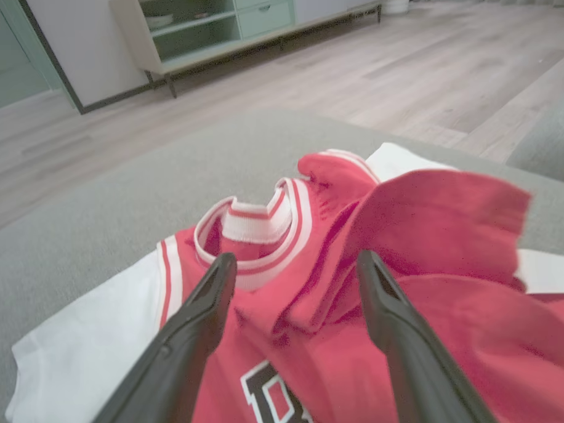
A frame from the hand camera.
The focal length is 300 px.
viewer distance to pixel (523, 53) (metres)	1.65
pixel (490, 31) depth value (metres)	2.08
depth at pixel (160, 246) (metres)	0.24
extra depth of pixel (481, 79) over pixel (64, 225) (metres)	1.12
camera proximity pixel (486, 27) vs pixel (275, 145)	pixel (275, 145)
